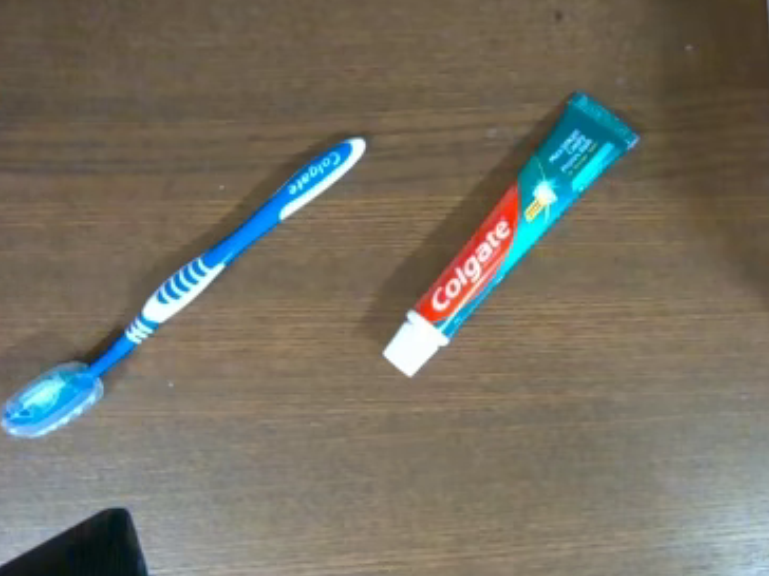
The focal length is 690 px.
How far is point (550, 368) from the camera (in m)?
0.308
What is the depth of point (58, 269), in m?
0.293
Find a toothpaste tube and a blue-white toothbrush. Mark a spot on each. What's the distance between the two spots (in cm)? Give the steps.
Toothpaste tube: pixel (590, 140), depth ≈ 29.9 cm
Blue-white toothbrush: pixel (64, 393), depth ≈ 28.1 cm
Gap across the image ≈ 24.5 cm
Depth gap = 29.9 − 28.1 = 1.8 cm
Total distance = √(gap across the image² + depth gap²) = √(24.5² + 1.8²) = 24.6 cm
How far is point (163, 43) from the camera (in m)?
0.296
